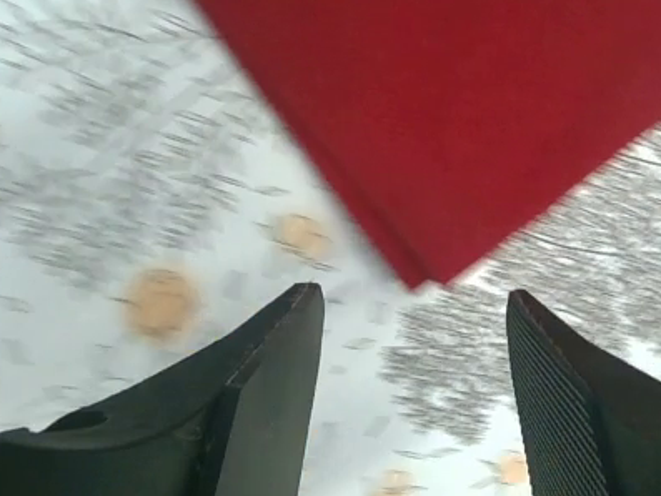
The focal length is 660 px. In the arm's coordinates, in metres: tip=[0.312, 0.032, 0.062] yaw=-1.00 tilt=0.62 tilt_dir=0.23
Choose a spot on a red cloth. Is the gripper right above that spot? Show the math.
Red cloth: pixel (467, 0)
Where the gripper would land: (372, 235)
Error right in the picture ≈ 0.026 m
Error up in the picture ≈ 0.066 m
Picture right, in the arm's axes = (cos(yaw), sin(yaw)) = (cos(-1.00), sin(-1.00)) = (0.540, -0.841)
Picture up, in the arm's axes = (-sin(yaw), cos(yaw)) = (0.841, 0.540)
Move = error right × picture right + error up × picture up = 0.026 × (0.540, -0.841) + 0.066 × (0.841, 0.540) = (0.070, 0.014) m
Target = tip + move = (0.312, 0.032) + (0.070, 0.014) = (0.382, 0.046) m
Distance to move = √(0.070² + 0.014²) = 0.071 m
Lined up (within 0.02 m)? 0.071 ≥ 0.02, so no
